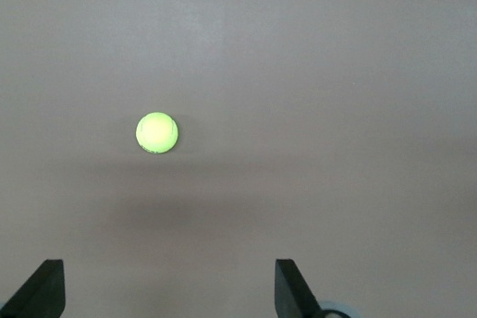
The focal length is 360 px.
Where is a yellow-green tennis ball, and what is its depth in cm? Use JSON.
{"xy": [156, 134], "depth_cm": 56.0}
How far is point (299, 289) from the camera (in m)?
0.122
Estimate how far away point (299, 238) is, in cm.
63.5
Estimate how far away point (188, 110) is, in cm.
60.4
